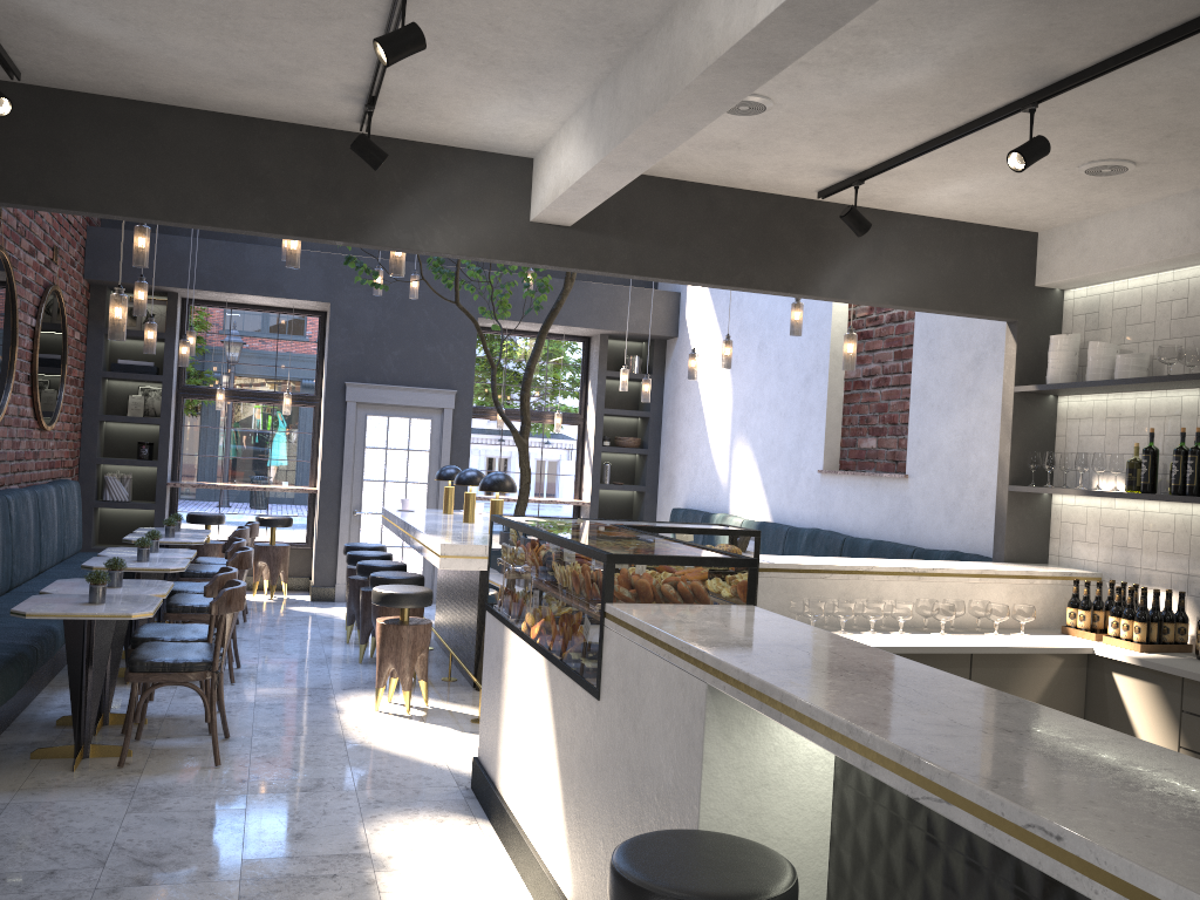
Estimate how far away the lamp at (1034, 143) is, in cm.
376.5
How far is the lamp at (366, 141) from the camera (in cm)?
423.7
